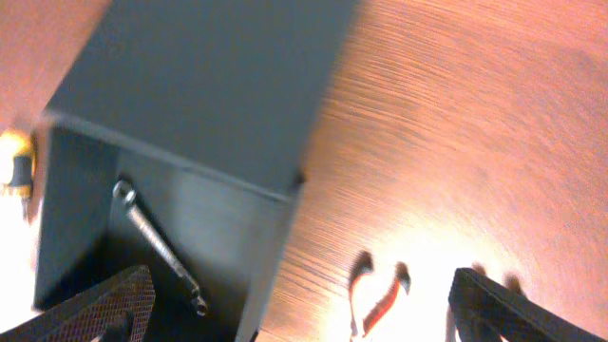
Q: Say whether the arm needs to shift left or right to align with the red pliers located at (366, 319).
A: Right
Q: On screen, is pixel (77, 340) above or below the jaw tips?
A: Below
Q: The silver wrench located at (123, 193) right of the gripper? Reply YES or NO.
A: NO
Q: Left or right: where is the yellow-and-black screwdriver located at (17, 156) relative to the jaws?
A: Left
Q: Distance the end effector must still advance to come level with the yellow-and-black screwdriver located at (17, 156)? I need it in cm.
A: 22.8 cm
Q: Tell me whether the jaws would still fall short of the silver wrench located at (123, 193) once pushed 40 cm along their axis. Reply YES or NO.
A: NO
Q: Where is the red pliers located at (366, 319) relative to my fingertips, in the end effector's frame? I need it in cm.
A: Right by 6.3 cm / down by 18.9 cm / forward by 14.3 cm
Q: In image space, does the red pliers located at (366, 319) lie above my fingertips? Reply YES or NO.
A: NO
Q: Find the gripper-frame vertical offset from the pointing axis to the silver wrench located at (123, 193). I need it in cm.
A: Down by 8.8 cm
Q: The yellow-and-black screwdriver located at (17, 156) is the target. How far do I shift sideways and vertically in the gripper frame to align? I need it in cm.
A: Left by 30.4 cm / down by 5.1 cm
